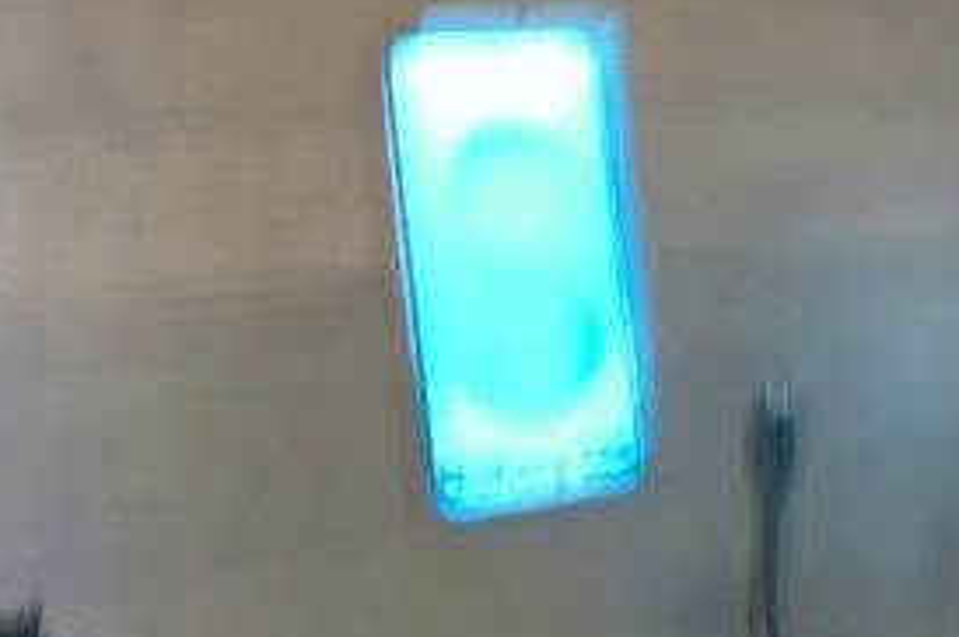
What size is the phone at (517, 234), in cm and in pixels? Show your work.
Real span ≈ 15.8 cm
Edge pixels: (496, 11), (543, 506)
Apparent span = √((543 - 496)² + (506 - 11)²) = 497 px
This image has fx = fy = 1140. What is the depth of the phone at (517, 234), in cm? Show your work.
Distance from the camera = focal length × real span / apparent span = 1140 × 15.8 / 497 = 36.2 cm
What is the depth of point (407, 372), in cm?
34.8
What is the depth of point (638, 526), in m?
0.373
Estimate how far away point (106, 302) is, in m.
0.318
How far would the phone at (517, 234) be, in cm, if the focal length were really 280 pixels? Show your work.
Distance from the camera = focal length × real span / apparent span = 280 × 15.8 / 497 = 8.9 cm
